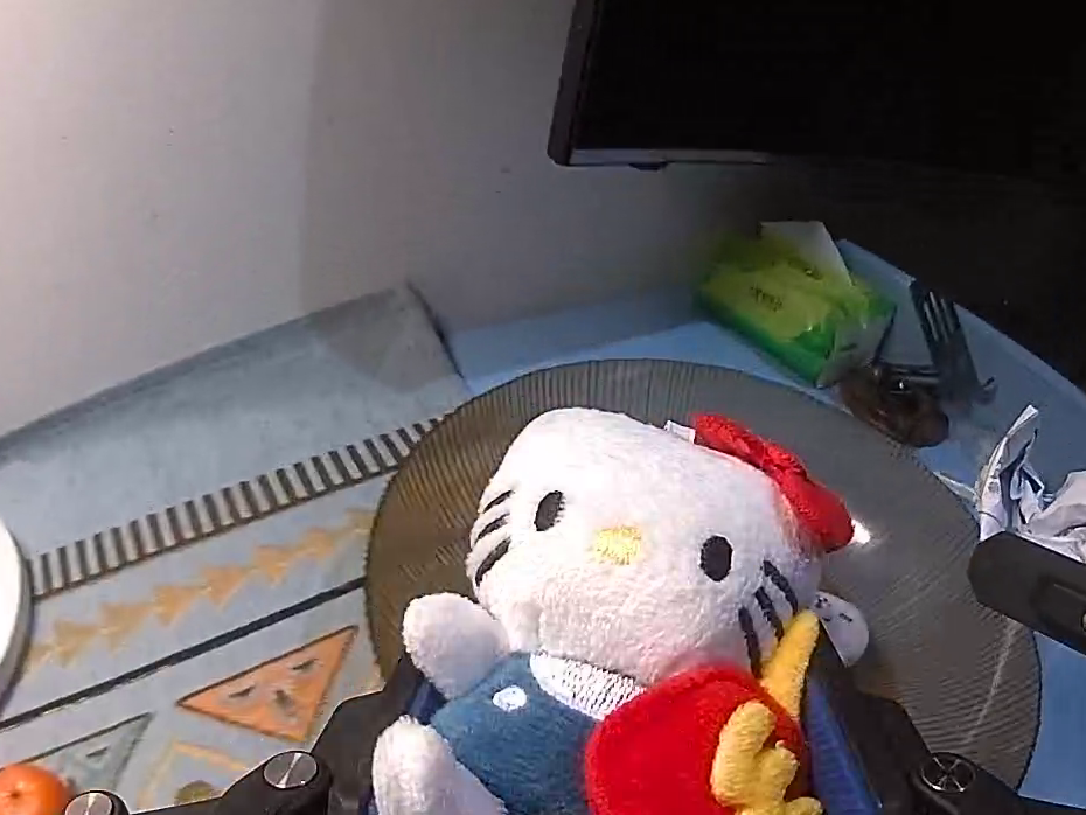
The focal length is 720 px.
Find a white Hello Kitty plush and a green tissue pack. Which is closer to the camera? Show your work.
White Hello Kitty plush: pixel (632, 556), depth ≈ 9.3 cm
Green tissue pack: pixel (781, 287), depth ≈ 53.9 cm
Compare the depths: 9.3 < 53.9
Closer: white Hello Kitty plush
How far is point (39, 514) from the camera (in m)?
0.28
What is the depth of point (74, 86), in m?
0.23
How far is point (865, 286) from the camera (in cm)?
55.1
